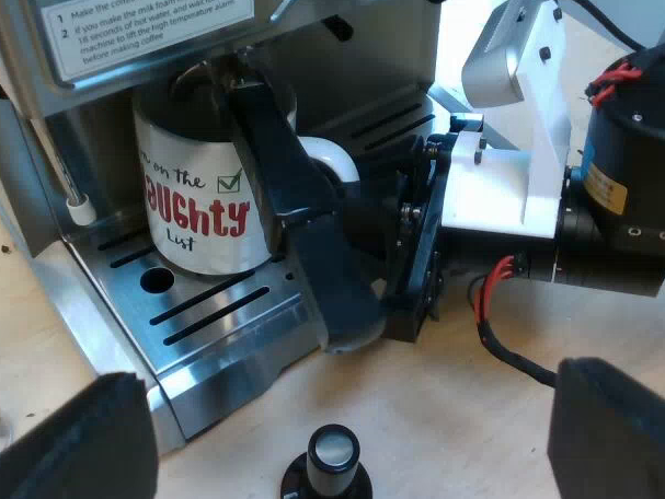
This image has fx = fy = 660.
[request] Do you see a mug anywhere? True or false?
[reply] true
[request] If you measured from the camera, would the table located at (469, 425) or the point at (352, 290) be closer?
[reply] the point at (352, 290)
